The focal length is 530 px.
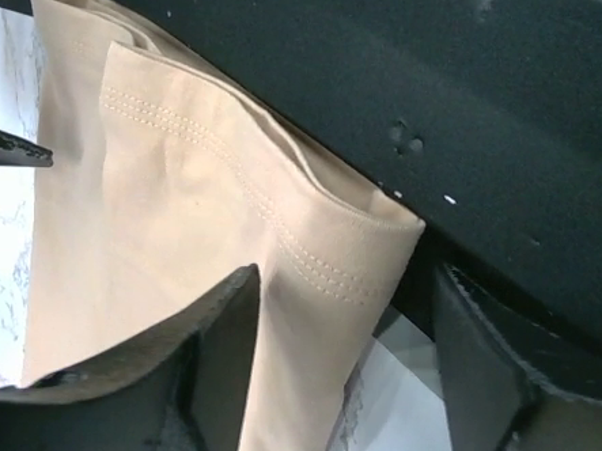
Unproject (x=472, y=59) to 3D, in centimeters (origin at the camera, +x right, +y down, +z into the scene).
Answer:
(3.8, -3.7, 11.3)

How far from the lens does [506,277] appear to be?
116mm

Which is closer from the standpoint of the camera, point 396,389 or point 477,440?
point 477,440

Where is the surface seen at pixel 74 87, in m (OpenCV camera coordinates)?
(-0.104, -0.064, 0.252)

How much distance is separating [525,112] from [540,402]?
0.07 m

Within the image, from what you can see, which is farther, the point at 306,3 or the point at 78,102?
the point at 78,102

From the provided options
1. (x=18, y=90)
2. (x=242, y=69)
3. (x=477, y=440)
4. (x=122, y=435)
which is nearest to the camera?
(x=122, y=435)

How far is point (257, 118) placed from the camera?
165 millimetres

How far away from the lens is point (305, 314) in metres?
0.14

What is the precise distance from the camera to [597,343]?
0.339 ft

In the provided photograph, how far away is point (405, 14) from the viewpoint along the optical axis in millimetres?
125

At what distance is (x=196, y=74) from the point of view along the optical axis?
0.591 ft

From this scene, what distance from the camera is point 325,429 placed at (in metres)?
0.16

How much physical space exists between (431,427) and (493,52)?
0.10 m

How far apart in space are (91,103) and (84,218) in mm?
59

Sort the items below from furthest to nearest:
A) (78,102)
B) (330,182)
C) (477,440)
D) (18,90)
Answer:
(18,90) > (78,102) > (330,182) > (477,440)

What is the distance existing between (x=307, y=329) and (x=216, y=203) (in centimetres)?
6.4

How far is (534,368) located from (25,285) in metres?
0.38

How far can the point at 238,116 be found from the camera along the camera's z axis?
168 millimetres

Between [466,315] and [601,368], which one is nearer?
[601,368]

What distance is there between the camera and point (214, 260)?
0.643ft

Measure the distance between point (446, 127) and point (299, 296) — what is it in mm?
58

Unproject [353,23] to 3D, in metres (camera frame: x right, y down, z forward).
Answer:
(0.014, -0.053, 0.137)
